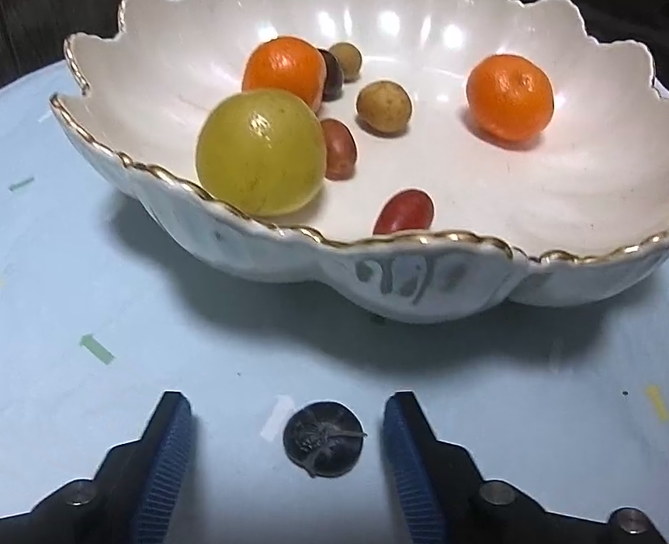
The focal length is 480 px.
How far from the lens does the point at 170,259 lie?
0.566 feet

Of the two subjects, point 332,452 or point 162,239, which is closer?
point 332,452

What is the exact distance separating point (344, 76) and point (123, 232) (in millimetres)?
152

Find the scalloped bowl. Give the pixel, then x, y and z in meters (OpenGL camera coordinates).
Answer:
(635, 251), at (0.072, 0.005, -0.097)

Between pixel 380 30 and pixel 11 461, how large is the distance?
0.299m

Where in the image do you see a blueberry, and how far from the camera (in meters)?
(322, 441), 0.121 meters

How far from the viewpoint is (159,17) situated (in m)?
0.214

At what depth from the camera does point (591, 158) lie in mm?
214

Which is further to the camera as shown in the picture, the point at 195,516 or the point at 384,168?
the point at 384,168

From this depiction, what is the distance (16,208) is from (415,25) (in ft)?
0.840

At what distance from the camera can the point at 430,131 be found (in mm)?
232

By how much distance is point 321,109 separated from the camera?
0.239 m

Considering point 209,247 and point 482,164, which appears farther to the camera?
point 482,164

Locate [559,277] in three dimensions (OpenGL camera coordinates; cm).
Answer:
(5.5, -0.1, -10.8)

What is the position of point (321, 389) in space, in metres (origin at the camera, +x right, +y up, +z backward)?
(-0.004, -0.036, -0.142)

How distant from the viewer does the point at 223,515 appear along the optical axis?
0.373ft

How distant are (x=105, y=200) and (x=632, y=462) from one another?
0.232 meters

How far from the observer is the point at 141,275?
0.166 metres

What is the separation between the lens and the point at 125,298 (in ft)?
0.520
